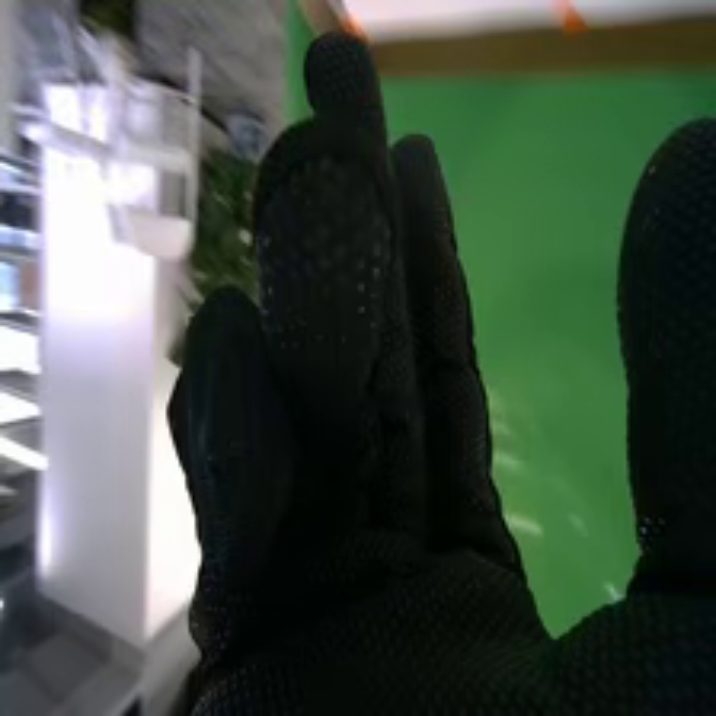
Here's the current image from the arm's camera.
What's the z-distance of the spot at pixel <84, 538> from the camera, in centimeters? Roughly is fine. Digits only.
254
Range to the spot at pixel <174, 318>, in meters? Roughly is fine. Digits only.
2.49
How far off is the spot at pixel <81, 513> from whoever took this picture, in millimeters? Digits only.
2540
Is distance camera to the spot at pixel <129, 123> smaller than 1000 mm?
No
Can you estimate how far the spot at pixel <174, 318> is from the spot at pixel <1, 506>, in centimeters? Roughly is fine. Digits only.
216
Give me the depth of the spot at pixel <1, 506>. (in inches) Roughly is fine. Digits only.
124
